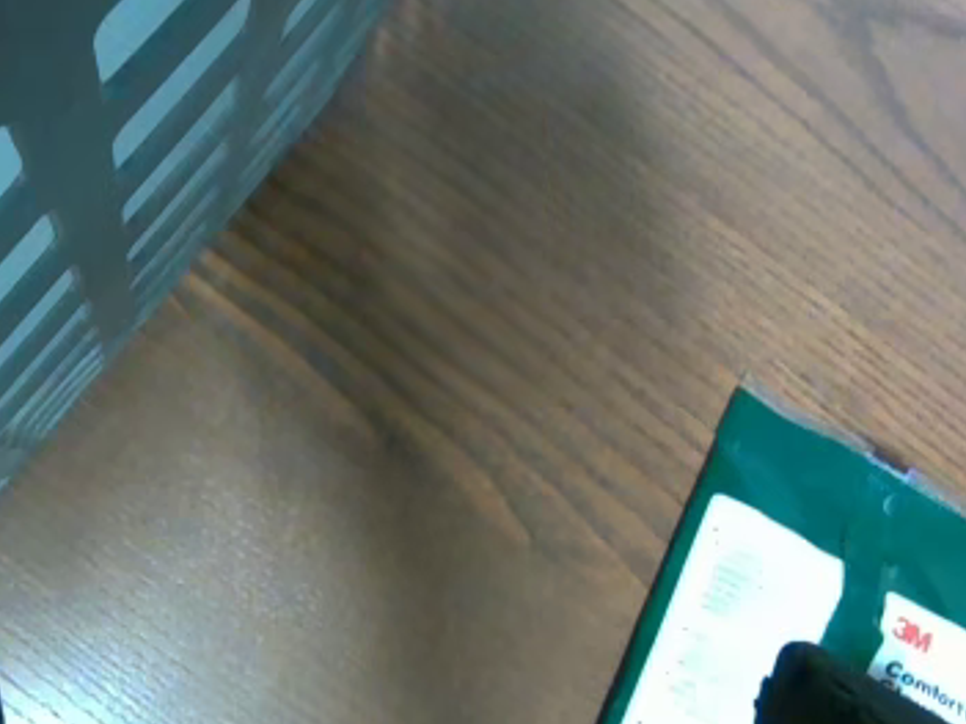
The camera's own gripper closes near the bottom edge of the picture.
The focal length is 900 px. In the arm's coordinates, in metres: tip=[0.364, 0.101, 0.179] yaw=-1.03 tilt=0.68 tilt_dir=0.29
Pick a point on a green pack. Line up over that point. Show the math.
Green pack: at (821, 554)
Where the gripper would land: (247, 603)
Error right in the picture: about 0.194 m
Error up in the picture: about 0.016 m
Picture right, in the arm's axes = (cos(yaw), sin(yaw)) = (cos(-1.03), sin(-1.03)) = (0.515, -0.857)
Picture up, in the arm's axes = (-sin(yaw), cos(yaw)) = (0.857, 0.515)
Move = error right * picture right + error up * picture up = 0.194 * (0.515, -0.857) + 0.016 * (0.857, 0.515) = (0.114, -0.158) m
Target = tip + move = (0.364, 0.101) + (0.114, -0.158) = (0.478, -0.057) m
Distance to move = sqrt(0.114^2 + (-0.158)^2) = 0.195 m
Lined up to begin with (within 0.02 m)? 0.195 >= 0.02, so no
